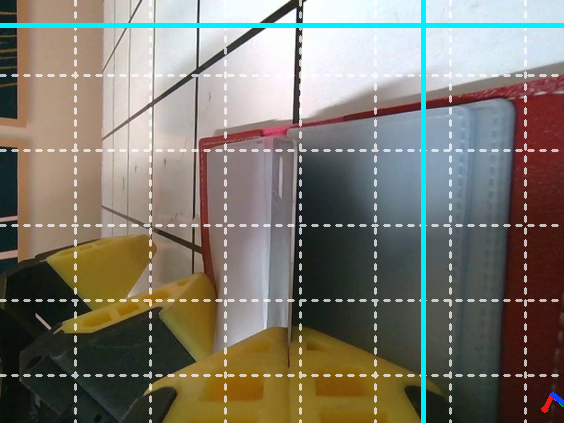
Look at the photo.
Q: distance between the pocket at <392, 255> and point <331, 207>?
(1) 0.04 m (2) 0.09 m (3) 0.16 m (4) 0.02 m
(4) 0.02 m
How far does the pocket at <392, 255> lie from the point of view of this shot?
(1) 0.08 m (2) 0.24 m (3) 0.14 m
(1) 0.08 m
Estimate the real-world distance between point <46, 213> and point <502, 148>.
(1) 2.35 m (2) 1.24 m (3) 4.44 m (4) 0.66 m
(4) 0.66 m
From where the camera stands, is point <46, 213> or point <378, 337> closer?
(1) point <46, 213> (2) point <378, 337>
(2) point <378, 337>
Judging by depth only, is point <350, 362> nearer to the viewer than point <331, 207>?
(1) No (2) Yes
(2) Yes
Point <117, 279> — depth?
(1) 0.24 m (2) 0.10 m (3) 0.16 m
(1) 0.24 m
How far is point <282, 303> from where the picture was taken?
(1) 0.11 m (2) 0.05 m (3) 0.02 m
(1) 0.11 m
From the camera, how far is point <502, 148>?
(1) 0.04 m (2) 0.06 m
(2) 0.06 m
